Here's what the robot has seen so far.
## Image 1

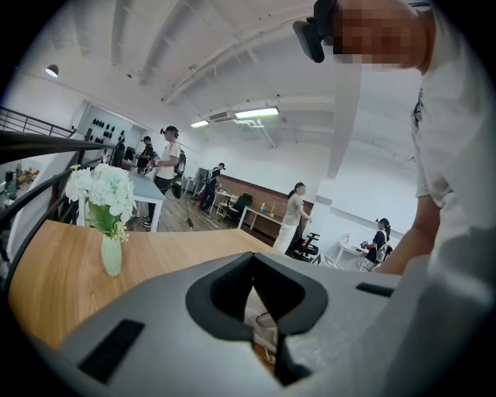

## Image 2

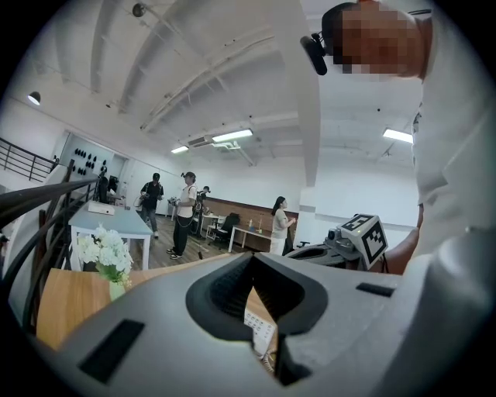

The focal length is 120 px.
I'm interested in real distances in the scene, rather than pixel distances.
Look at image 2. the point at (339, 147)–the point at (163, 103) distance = 4.86 m
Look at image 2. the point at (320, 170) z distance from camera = 2.84 m
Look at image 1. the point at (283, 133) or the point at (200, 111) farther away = the point at (200, 111)
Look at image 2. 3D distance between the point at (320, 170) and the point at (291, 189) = 0.97 m
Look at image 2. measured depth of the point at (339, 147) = 2.52 m
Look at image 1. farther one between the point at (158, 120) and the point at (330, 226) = the point at (158, 120)
